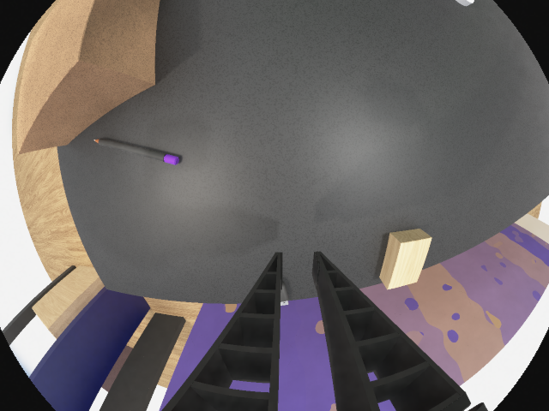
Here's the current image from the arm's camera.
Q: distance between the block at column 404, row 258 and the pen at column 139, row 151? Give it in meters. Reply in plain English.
Estimated: 0.272 m.
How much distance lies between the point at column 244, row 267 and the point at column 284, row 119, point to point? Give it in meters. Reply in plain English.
0.142 m
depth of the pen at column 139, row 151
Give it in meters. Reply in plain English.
Its depth is about 0.138 m.
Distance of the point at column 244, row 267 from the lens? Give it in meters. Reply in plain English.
The point at column 244, row 267 sits about 0.180 m away.
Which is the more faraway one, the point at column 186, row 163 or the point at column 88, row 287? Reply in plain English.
The point at column 88, row 287, it's more distant.
